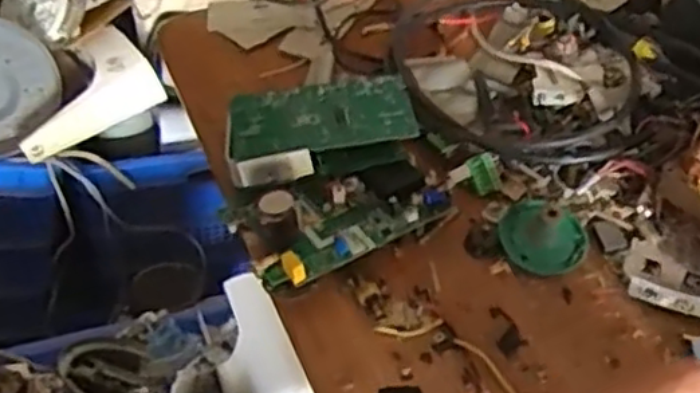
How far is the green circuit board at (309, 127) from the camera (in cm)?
68.1
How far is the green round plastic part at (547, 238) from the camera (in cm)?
63.3
